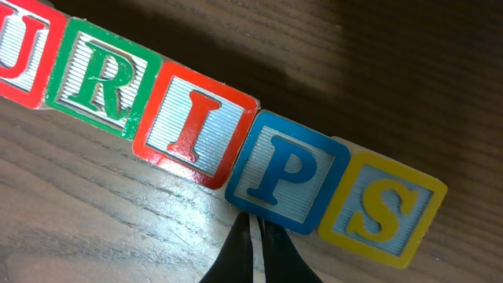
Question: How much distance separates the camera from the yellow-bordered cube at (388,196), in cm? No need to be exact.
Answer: about 7 cm

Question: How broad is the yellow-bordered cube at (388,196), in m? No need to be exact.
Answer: about 0.03 m

